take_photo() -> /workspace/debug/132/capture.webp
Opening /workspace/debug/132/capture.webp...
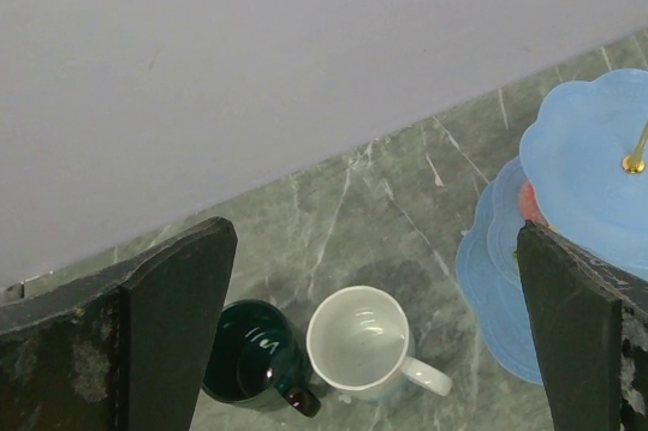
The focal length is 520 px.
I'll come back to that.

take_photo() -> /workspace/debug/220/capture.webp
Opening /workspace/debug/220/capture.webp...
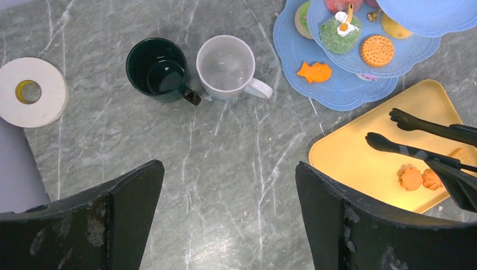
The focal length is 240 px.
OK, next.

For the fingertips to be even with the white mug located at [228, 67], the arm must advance 30.0 centimeters.
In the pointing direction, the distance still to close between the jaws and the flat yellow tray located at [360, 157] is 18.5 centimeters.
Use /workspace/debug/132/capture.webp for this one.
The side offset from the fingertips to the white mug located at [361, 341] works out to 2.8 centimeters left.
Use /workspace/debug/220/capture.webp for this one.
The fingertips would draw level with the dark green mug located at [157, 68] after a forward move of 28.6 centimeters.
